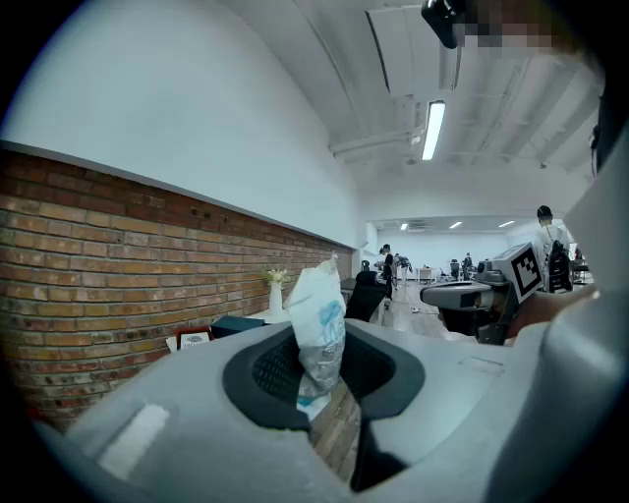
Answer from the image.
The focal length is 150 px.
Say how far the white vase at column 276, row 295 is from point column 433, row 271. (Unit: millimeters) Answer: 6788 millimeters.
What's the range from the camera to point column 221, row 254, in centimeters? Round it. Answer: 79 centimeters.
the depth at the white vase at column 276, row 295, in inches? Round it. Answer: 40 inches.
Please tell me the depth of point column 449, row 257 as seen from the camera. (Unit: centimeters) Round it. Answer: 493 centimeters.
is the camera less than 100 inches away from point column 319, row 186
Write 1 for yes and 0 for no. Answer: 1
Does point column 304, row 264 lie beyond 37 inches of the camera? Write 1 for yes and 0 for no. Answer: 1
